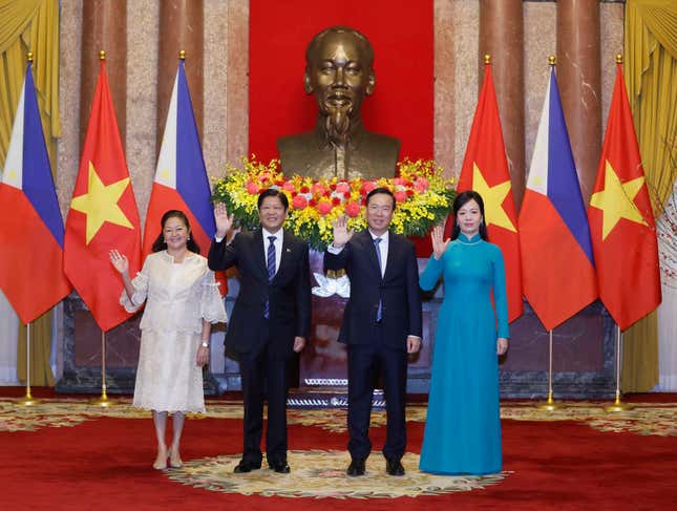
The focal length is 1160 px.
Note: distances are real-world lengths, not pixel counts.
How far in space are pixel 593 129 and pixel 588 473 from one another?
5856 millimetres

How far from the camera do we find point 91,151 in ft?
33.5

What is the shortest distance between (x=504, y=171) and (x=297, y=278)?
4137 mm

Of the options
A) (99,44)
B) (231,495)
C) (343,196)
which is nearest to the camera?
(231,495)

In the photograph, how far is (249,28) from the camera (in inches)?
478

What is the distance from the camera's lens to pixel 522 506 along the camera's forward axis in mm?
5543

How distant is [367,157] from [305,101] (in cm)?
170

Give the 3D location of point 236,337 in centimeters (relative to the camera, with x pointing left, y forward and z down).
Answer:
(57, 646, 46)

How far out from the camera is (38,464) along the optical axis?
265 inches

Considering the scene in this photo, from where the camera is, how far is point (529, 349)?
10.9m

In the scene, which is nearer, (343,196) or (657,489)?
(657,489)

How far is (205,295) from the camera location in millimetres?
6766

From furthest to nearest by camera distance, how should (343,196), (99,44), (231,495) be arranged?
(99,44) → (343,196) → (231,495)

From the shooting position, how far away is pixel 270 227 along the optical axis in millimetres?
6566

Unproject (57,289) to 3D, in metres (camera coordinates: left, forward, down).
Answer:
(2.53, 10.39, 0.30)

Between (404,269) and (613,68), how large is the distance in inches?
251

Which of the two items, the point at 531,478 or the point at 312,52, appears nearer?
the point at 531,478

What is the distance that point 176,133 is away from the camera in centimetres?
1030

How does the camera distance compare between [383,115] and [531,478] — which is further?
[383,115]

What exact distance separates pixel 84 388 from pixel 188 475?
4722 mm

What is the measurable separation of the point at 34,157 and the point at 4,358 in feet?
9.00

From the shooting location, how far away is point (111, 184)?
10188mm

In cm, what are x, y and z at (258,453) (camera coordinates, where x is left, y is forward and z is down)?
(45, 646, 111)
